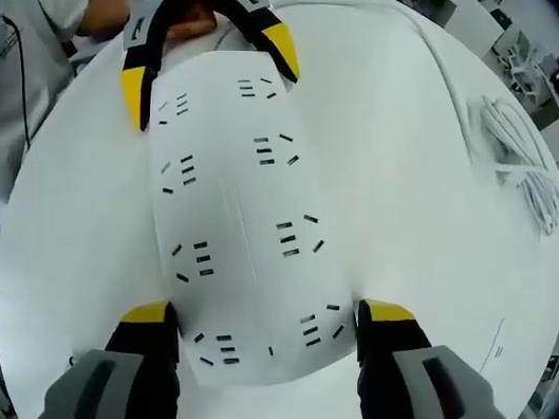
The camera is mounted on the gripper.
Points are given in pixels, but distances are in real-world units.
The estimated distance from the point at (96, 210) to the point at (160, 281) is 0.078 meters.
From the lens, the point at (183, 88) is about 0.120 meters away.
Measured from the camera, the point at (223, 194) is 0.105 meters away.
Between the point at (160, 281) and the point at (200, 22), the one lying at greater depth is the point at (200, 22).
